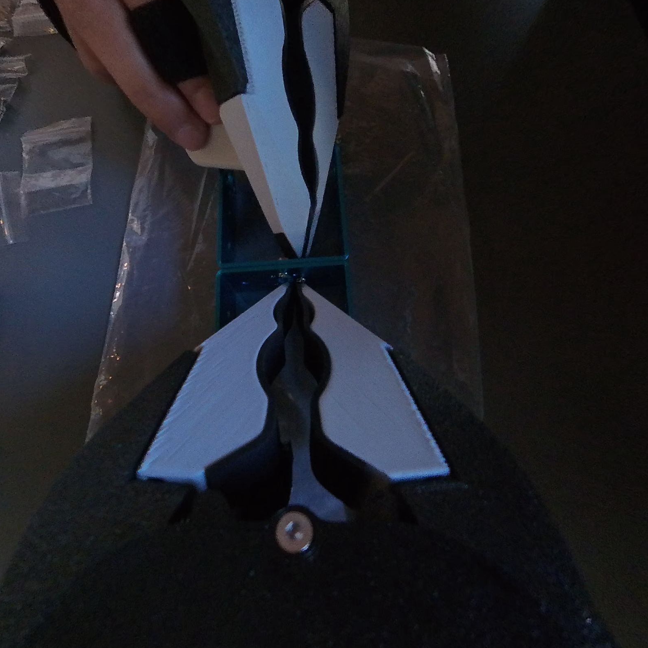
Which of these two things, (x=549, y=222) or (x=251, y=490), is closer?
(x=251, y=490)

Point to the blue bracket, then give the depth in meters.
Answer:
(280, 265), 0.136 meters

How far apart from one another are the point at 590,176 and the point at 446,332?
112 mm

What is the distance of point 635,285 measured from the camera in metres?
0.163

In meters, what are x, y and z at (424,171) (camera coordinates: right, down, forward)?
(0.052, -0.081, 0.177)

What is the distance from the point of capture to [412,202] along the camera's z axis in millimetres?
173

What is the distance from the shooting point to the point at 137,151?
0.179 metres

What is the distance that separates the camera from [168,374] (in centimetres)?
8.4

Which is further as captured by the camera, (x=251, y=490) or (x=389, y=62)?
(x=389, y=62)

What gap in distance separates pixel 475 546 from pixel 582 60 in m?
0.258

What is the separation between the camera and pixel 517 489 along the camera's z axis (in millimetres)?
65

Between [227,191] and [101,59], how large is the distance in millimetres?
65

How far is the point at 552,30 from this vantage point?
19.8cm

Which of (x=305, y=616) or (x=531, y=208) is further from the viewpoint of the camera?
(x=531, y=208)

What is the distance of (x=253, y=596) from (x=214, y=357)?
0.058 meters

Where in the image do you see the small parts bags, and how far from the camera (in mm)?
[55, 167], 176 mm

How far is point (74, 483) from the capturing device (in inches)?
2.32

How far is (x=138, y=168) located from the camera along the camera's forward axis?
0.176m

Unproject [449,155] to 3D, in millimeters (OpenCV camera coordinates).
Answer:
(66, -90, 179)
